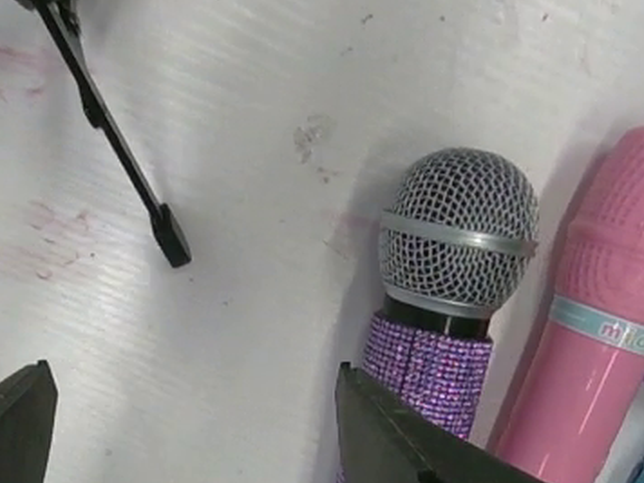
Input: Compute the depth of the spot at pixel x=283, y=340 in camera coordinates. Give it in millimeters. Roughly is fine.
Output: Approx. 266 millimeters.
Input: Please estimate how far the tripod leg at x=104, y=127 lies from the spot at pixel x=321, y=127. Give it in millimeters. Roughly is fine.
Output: Approx. 77 millimeters.
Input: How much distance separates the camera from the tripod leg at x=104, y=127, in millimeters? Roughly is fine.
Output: Approx. 238 millimeters.
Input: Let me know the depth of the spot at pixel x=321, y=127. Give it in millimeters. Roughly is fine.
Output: Approx. 263 millimeters.
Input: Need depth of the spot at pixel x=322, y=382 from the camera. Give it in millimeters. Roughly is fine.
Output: Approx. 268 millimeters.
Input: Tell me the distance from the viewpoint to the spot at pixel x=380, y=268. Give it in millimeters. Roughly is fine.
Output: Approx. 244 millimeters.
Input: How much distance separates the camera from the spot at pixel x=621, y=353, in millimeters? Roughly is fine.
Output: Approx. 240 millimeters.
